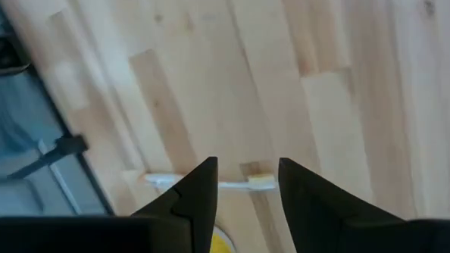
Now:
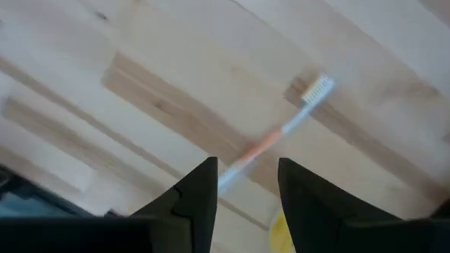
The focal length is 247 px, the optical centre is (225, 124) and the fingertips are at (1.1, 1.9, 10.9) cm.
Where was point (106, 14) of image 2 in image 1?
[162, 16]
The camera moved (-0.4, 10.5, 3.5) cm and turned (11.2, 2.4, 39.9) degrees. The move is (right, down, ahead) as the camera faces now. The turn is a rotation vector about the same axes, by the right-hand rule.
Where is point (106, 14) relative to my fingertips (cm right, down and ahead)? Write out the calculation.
In image 1: (162, 16)
Lens distortion: small
Corrected for the turn = (162, 16) rotated by (-11.2, -2.4, -39.9) degrees = (117, 130)
Parallax in y = 130 - 14 = 116 px
Pixels from centre = 130 - 124 = 6 px
Depth = (focal length * move down - pixels from centre * move ahead) / parallax = (247 * 10.5 - 6 * 3.5) / 116 = (2593.5 - 21) / 116 = 2572.5 / 116 = 22.2 cm
Right of the camera: about -10.8 cm
Down from the camera: about -10.0 cm
From the fingertips = (right, down, depth) - fingertips = (-10.8, -10.0, 22.2) - (1.1, 1.9, 10.9) = (-11.9, -11.9, 11.3) cm
Between the fingers? no
